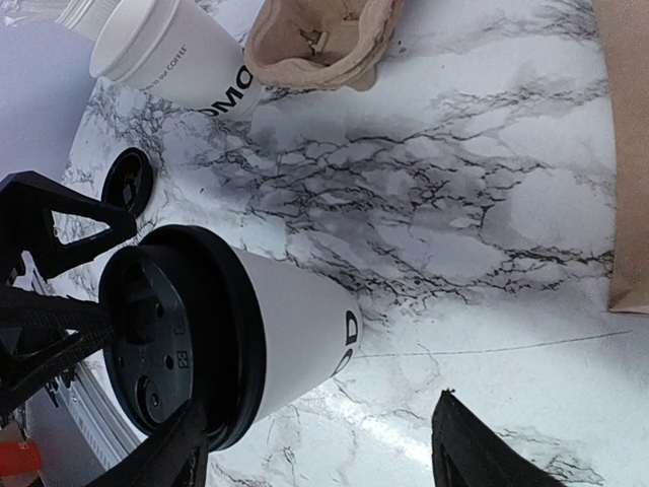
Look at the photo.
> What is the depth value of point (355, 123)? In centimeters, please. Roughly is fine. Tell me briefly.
About 23 centimeters from the camera.
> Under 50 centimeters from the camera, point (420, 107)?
yep
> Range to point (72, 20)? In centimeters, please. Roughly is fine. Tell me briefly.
Around 26 centimeters.
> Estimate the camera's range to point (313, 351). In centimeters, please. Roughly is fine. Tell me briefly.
Roughly 14 centimeters from the viewpoint.
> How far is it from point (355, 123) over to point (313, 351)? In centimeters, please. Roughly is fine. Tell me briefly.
Close to 15 centimeters.
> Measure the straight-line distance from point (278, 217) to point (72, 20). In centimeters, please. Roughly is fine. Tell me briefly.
I get 32 centimeters.
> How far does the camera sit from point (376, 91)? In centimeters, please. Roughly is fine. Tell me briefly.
Around 22 centimeters.
